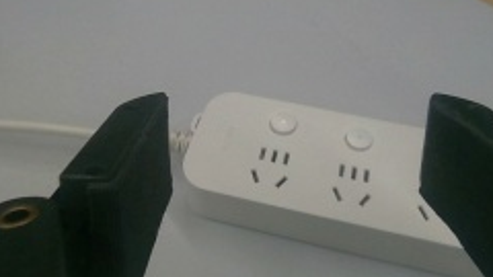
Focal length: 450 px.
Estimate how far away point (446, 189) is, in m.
0.093
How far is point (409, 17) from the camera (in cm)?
35.9
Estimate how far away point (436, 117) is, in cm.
9.7
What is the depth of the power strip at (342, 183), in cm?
24.4
